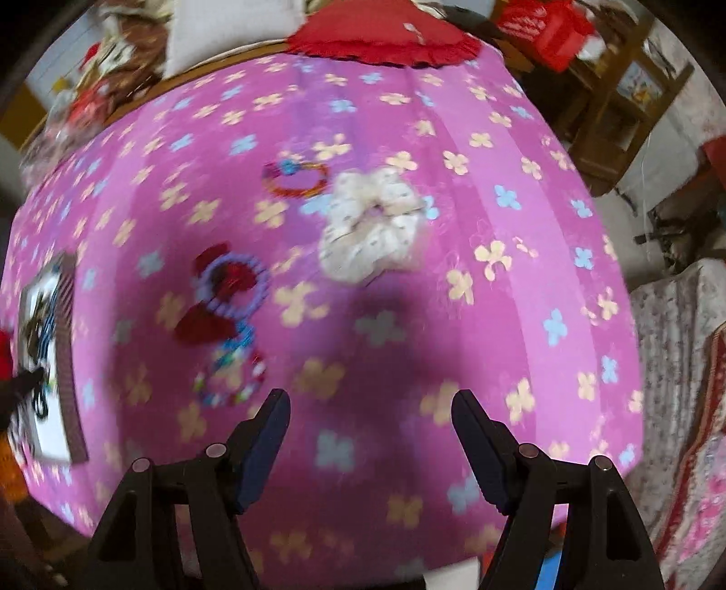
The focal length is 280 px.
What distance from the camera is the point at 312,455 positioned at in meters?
0.239

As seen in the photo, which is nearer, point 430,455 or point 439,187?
point 430,455

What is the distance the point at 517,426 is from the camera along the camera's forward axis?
24.7 cm

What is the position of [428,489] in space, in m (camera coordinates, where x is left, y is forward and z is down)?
(-0.063, 0.235, 0.164)

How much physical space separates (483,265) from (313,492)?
0.289 meters

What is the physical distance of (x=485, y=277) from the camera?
273 millimetres

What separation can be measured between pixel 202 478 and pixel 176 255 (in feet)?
0.980

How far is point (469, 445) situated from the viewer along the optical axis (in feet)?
0.295

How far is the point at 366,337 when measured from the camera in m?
0.259

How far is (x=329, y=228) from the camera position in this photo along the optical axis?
0.827ft

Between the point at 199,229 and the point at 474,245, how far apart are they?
31.4 cm

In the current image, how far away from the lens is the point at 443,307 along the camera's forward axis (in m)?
0.266

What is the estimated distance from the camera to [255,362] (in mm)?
252

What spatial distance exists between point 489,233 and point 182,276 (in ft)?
1.150

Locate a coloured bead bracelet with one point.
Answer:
(297, 179)

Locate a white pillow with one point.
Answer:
(231, 27)

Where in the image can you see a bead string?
(231, 376)

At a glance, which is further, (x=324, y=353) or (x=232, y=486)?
(x=324, y=353)

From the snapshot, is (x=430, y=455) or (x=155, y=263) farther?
(x=155, y=263)

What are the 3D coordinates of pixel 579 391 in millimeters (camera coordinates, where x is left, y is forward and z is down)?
(-256, 255, 82)

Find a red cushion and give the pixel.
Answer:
(386, 32)

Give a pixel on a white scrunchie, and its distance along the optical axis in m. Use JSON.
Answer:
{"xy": [372, 226], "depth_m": 0.241}
